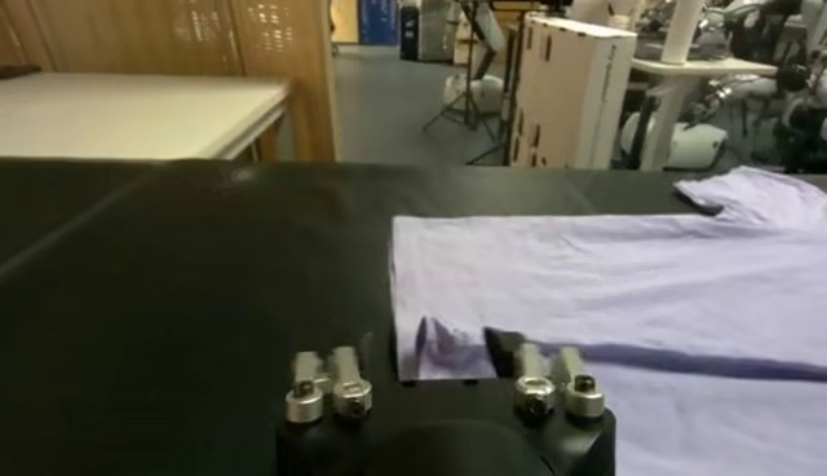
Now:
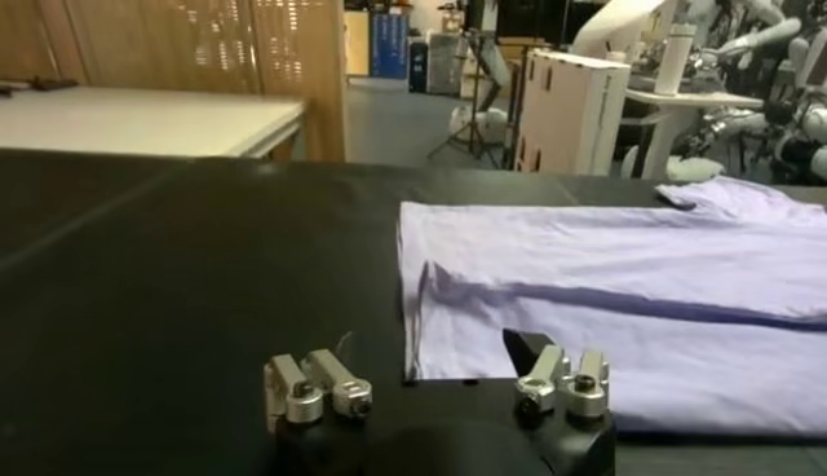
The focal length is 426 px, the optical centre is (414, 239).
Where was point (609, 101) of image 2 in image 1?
[613, 73]
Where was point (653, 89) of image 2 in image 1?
[660, 58]
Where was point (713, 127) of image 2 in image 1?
[719, 93]
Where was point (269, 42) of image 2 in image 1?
[247, 13]
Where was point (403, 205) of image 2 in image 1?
[396, 219]
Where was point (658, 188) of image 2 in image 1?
[678, 185]
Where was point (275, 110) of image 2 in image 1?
[257, 95]
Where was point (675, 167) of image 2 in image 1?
[678, 136]
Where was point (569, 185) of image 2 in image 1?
[579, 183]
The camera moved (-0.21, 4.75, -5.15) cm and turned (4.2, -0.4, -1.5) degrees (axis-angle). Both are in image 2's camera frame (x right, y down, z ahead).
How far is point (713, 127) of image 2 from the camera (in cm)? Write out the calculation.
Same point in image 1: (719, 93)
Lens distortion: small
Corrected for the turn = (719, 93) rotated by (-4.2, 0.4, 1.5) degrees = (720, 134)
Parallax in x = 720 − 713 = 7 px, too small to triangulate
Depth by eye ≈ 192.8 cm
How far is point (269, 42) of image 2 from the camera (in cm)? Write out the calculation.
Same point in image 1: (247, 13)
Lens distortion: small
Corrected for the turn = (247, 13) rotated by (-4.2, 0.4, 1.5) degrees = (262, 48)
Parallax in x = 262 − 269 = -7 px, too small to triangulate
Depth by eye ≈ 122.1 cm
